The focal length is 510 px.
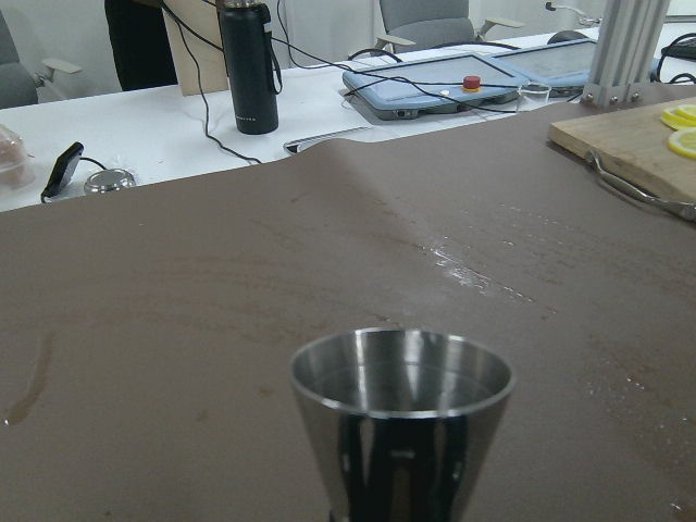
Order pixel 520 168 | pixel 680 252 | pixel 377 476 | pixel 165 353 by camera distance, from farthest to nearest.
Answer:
pixel 520 168 > pixel 680 252 > pixel 165 353 > pixel 377 476

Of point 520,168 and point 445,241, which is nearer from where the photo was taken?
point 445,241

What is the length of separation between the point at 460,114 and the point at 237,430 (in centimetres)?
75.6

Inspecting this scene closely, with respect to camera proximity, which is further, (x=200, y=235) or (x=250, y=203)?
(x=250, y=203)

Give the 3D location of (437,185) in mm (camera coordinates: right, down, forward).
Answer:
(79, -70, 449)

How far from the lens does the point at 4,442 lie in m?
0.249

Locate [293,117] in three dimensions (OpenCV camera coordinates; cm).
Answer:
(-9.8, -25.7, 88.9)

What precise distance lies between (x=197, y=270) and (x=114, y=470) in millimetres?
154

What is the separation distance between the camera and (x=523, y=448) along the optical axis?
0.238m

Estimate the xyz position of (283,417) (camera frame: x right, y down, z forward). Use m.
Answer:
(-0.033, 0.078, 0.257)

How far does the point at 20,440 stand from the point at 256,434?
11.7 cm

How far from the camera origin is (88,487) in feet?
0.749

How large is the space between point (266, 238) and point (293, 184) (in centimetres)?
8.9

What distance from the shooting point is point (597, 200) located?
42.1 cm

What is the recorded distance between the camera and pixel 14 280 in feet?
1.169

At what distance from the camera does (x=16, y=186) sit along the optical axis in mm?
694

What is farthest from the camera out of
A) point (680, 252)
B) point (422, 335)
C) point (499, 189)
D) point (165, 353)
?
point (499, 189)

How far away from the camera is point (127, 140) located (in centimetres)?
82.6

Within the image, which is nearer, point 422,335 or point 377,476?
point 377,476

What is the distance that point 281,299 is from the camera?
0.330 metres

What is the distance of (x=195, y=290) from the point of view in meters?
0.340

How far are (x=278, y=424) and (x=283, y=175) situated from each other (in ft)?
0.905

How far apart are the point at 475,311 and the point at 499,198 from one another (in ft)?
0.490
